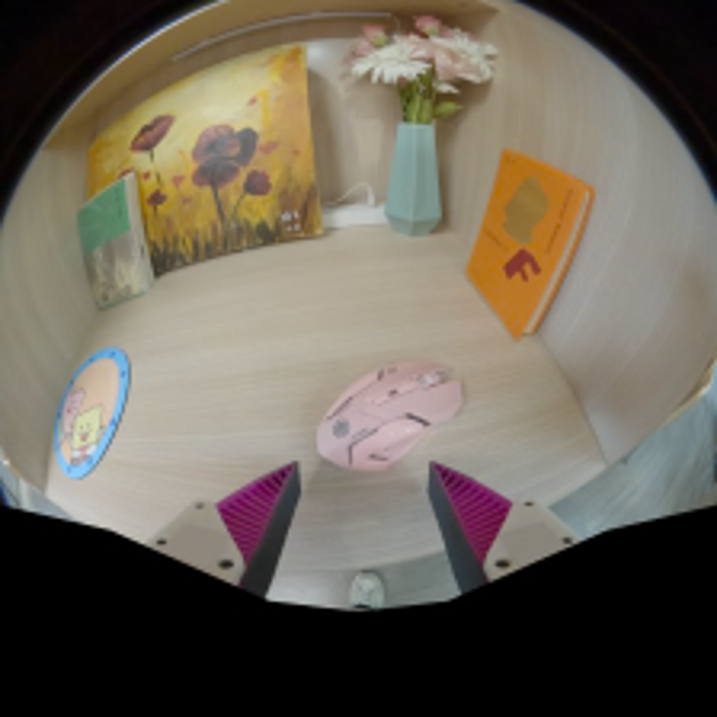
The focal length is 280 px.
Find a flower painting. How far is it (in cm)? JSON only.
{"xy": [212, 155], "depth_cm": 30.9}
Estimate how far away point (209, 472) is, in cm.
19.6
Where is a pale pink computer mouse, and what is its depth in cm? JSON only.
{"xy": [392, 411], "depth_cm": 18.9}
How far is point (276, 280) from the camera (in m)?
0.37
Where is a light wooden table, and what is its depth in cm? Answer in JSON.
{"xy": [257, 353], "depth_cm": 28.0}
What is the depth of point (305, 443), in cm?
21.5
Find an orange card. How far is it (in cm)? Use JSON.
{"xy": [526, 238], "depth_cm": 22.8}
